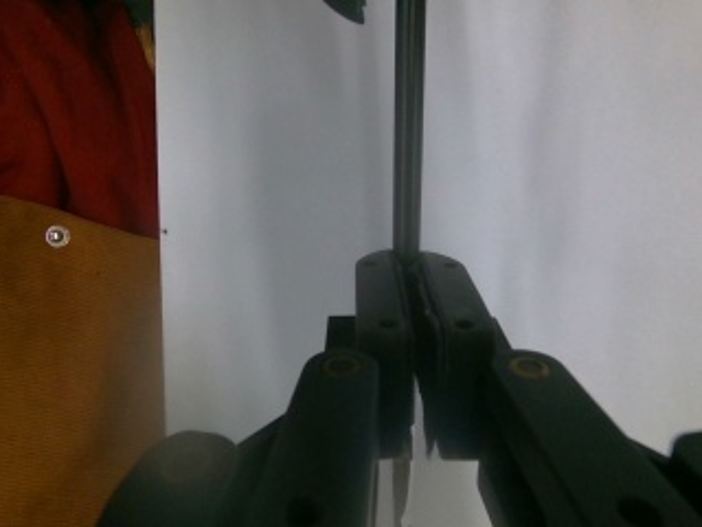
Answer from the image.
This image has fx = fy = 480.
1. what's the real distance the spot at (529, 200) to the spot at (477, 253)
About 2.4cm, straight-line.
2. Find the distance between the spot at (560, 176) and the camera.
It's about 14.9cm away.
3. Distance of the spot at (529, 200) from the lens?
Around 15.1cm.
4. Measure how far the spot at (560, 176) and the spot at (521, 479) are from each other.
I get 11.3cm.
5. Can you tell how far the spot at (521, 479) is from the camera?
Around 6.0cm.
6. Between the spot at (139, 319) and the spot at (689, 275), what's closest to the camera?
That's the spot at (689, 275).
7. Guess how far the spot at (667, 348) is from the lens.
Roughly 14.4cm from the viewpoint.
